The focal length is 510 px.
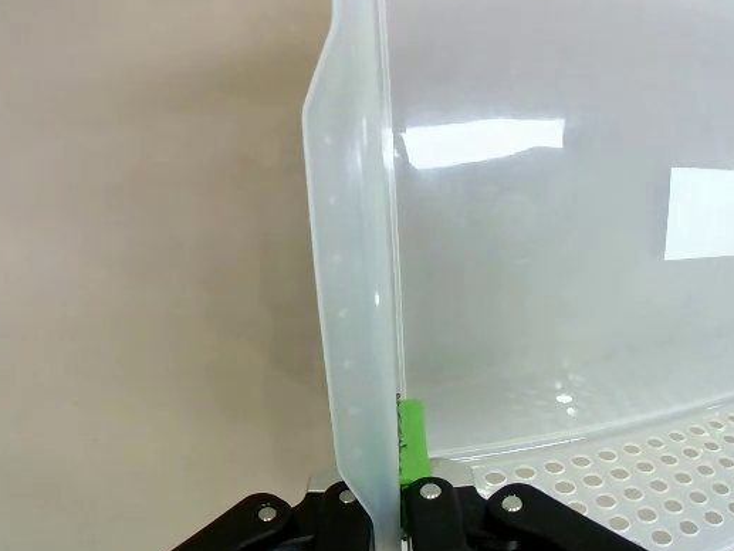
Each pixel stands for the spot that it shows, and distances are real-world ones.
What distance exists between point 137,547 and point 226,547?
7.08 inches

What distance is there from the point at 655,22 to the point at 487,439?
166 millimetres

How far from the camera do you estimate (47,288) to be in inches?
6.85

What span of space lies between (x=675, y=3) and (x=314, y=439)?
21.5 centimetres

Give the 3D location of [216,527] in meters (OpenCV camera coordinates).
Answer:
(-0.030, 0.050, 0.090)

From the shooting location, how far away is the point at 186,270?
0.174 metres

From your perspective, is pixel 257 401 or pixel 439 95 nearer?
pixel 439 95

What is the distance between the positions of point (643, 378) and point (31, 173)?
249mm

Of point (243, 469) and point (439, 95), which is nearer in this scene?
point (439, 95)

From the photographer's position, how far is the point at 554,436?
18.8cm

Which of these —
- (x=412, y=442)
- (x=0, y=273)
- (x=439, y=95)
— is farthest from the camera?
(x=0, y=273)

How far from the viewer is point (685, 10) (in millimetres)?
141

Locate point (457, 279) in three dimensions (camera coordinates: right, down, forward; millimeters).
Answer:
(30, 1, 169)

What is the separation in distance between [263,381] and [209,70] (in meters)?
0.113

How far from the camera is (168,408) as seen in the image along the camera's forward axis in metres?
0.191

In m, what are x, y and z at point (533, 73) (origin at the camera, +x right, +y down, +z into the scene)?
(0.052, -0.064, 0.148)

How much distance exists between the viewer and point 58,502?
0.679 feet

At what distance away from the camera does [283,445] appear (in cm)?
19.7

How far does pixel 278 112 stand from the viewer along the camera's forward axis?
0.524ft

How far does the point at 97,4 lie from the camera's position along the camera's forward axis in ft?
0.471

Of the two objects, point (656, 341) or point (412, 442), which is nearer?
point (412, 442)

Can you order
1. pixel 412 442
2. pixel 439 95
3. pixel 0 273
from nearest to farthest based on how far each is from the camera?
pixel 412 442 < pixel 439 95 < pixel 0 273

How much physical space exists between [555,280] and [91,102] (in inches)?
6.81
